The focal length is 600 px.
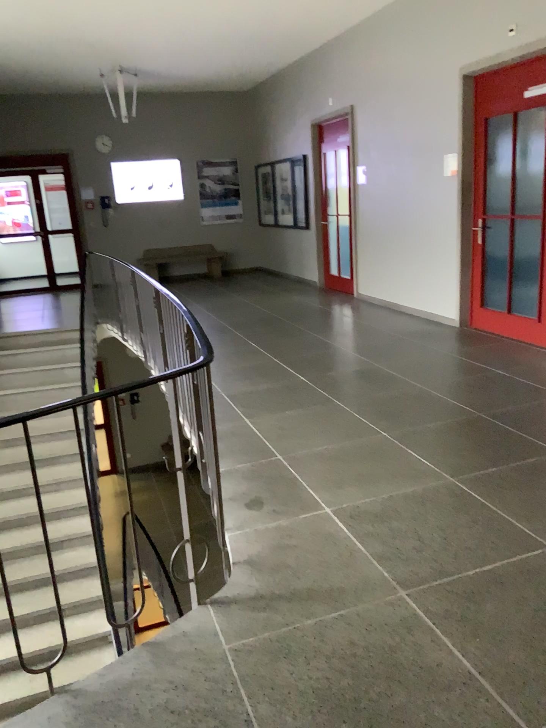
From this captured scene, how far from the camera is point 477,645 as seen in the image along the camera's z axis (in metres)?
1.96

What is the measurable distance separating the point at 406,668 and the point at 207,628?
2.26ft

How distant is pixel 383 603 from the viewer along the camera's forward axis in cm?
219

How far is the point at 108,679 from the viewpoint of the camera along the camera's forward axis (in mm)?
1926

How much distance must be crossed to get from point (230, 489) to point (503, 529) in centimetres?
134

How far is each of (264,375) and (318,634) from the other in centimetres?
305

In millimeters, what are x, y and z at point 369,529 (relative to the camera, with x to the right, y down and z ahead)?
(435, 768, 2680)

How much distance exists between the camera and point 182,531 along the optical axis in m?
2.27

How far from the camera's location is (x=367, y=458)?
3.39 metres

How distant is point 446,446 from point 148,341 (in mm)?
2265

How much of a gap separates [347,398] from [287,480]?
1288mm

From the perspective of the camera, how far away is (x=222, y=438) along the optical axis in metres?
3.81

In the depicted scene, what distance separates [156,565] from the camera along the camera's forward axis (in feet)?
7.01

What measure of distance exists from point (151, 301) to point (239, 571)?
280 cm

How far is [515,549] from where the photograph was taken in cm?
245

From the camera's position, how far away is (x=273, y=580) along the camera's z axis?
237 centimetres

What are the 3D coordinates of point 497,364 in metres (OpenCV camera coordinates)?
(1.82, 0.06, 4.87)

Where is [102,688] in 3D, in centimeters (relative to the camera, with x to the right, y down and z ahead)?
(-53, 104, 190)
